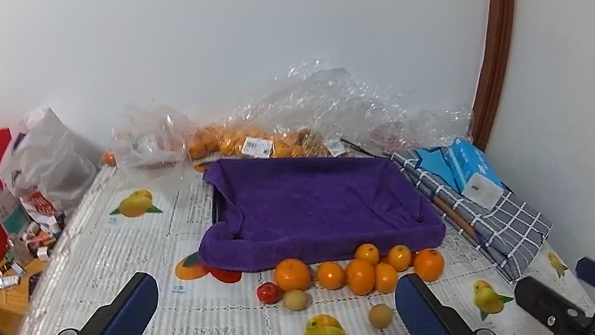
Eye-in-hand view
Is the large orange near <291, 272> too wide for gripper fingers that max out at 3 inches?
[a] Yes [b] No
Answer:
[b]
Select up or down. In the frame, which way is the price label near <254, 146> from the small red fruit near <270, 293>?
[a] up [b] down
Answer:
[a]
Is the large orange near <291, 272> supposed to come closer to the camera or go farther from the camera to get to the price label near <254, 146>?
[a] closer [b] farther
Answer:
[b]
Compared to the price label near <254, 146>, is the purple towel near <309, 209> down or up on screen?
[a] up [b] down
Answer:
[b]
Looking at the price label near <254, 146>, would the small red fruit near <270, 293> have to come closer to the camera or go farther from it to end up there?
[a] closer [b] farther
Answer:
[b]
